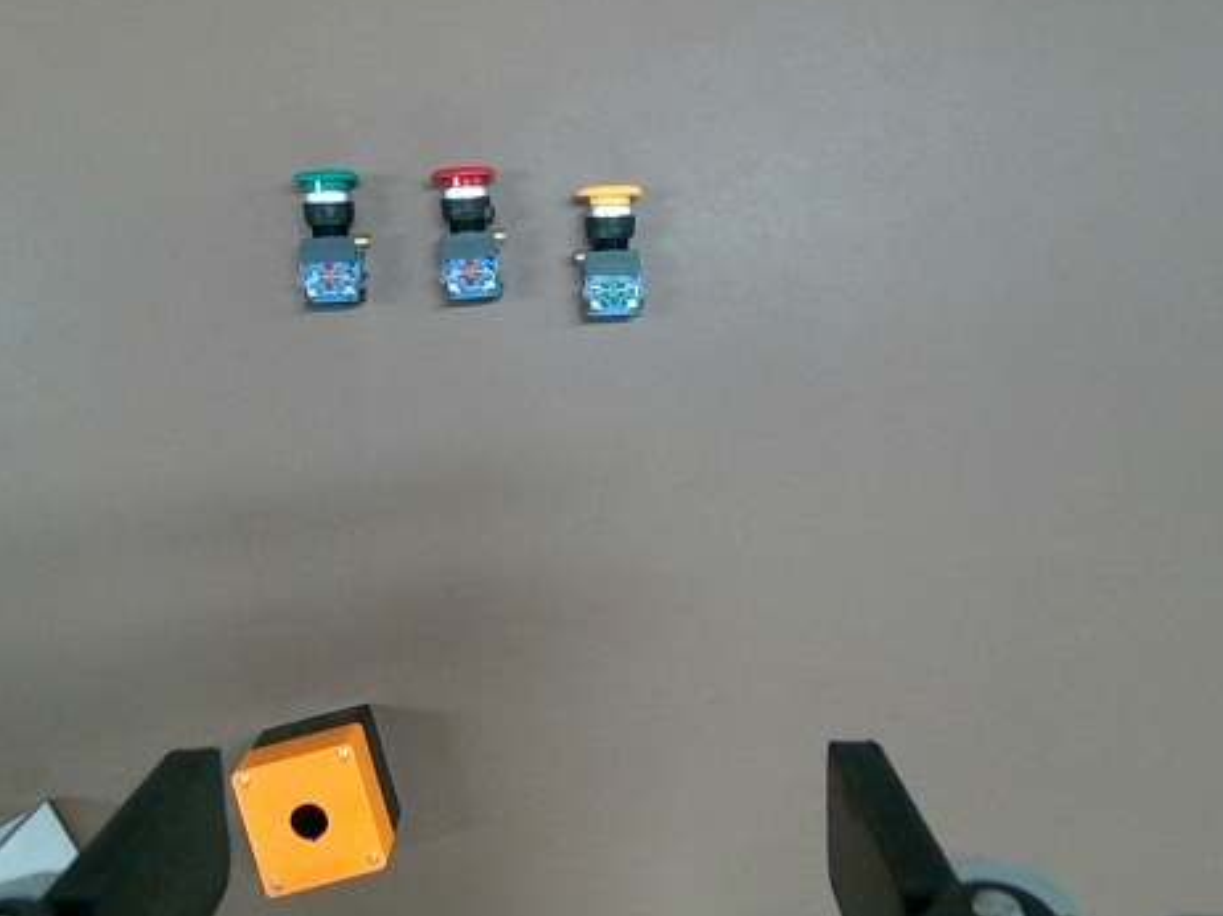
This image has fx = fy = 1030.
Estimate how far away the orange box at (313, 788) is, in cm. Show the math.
Real span ≈ 9.3 cm
Opposite edges: (296, 724), (338, 880)
Span in pixels = sqrt((338 - 296)^2 + (880 - 724)^2) = 162 px
Depth = focal length * real span / span in pixels = 1030 * 9.3 / 162 = 59.1 cm
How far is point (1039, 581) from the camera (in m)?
0.651
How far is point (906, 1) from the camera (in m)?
0.617
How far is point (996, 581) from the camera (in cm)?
65.1
